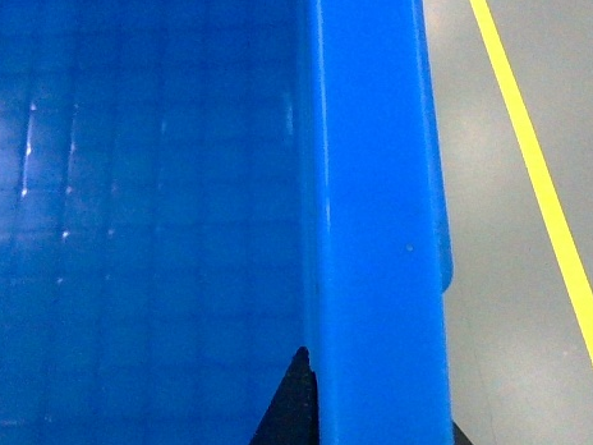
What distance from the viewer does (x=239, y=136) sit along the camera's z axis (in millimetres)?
247

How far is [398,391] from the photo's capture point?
0.064 m

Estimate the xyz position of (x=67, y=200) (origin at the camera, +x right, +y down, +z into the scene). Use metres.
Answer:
(-0.107, -0.010, 0.240)

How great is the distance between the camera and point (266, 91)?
0.253 m

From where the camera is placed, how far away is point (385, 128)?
71 millimetres

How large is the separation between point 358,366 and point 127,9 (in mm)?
256

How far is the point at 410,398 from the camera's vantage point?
0.208 ft

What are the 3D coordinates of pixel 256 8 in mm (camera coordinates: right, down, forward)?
(-20, -108, 263)

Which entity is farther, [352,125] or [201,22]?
[201,22]

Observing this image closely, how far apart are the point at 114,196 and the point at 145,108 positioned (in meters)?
0.047

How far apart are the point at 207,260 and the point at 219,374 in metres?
0.050

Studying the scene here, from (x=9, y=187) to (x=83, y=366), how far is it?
0.093m

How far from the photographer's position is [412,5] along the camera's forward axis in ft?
0.256

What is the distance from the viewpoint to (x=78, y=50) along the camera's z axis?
0.264 meters

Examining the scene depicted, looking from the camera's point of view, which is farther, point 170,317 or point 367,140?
point 170,317

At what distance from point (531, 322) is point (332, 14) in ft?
4.011

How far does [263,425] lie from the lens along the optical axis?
6.8 centimetres

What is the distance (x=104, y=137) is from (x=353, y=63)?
203 mm

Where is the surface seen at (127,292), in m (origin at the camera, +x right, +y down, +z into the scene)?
(-0.075, 0.031, 0.226)

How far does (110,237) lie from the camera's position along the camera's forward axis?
0.768 feet
